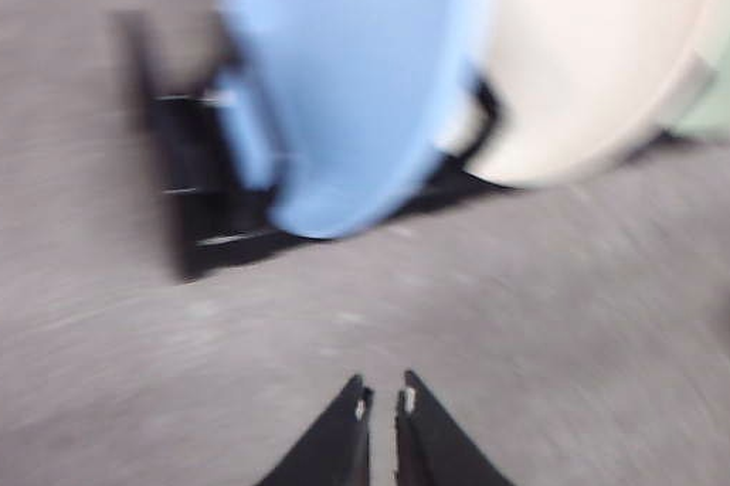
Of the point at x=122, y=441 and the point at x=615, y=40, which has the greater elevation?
the point at x=615, y=40
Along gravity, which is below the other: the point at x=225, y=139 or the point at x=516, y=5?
the point at x=225, y=139
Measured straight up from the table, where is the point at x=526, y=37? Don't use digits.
three inches
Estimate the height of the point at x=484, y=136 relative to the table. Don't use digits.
two inches
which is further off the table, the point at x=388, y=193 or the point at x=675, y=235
the point at x=388, y=193
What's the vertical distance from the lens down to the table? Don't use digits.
twelve inches
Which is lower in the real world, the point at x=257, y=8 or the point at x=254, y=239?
the point at x=254, y=239
